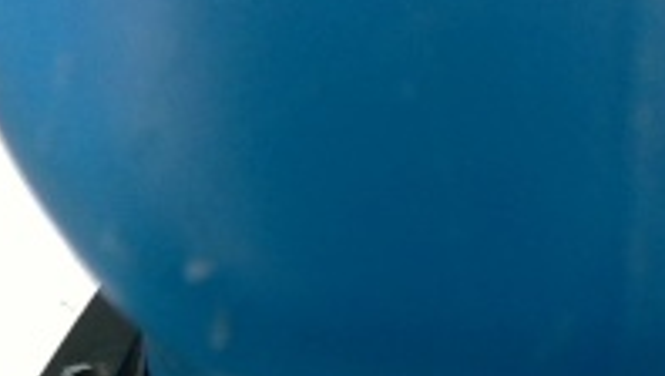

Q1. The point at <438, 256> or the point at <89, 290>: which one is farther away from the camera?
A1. The point at <89, 290>

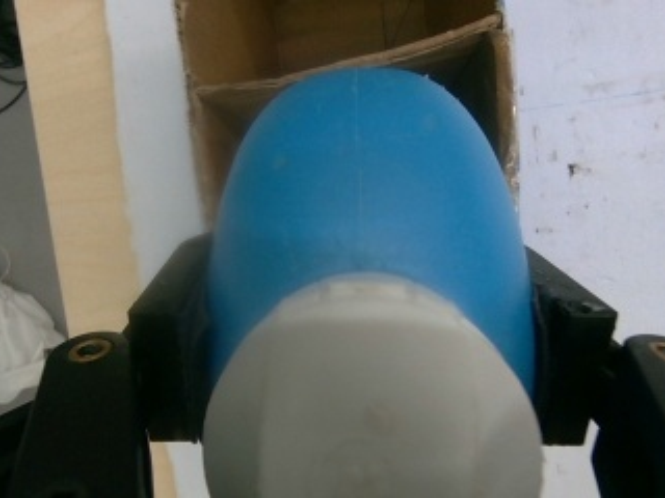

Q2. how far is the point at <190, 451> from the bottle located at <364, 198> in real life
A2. 13.0 inches

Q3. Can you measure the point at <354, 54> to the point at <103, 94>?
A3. 7.7 inches

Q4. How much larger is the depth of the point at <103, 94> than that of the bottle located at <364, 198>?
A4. 10.4 inches

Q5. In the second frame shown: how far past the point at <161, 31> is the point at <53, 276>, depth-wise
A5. 29.0 inches

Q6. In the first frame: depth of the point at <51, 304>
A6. 8.1 inches

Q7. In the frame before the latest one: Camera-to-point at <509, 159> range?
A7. 1.6 inches

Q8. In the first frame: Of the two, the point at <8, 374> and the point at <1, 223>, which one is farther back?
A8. The point at <1, 223>

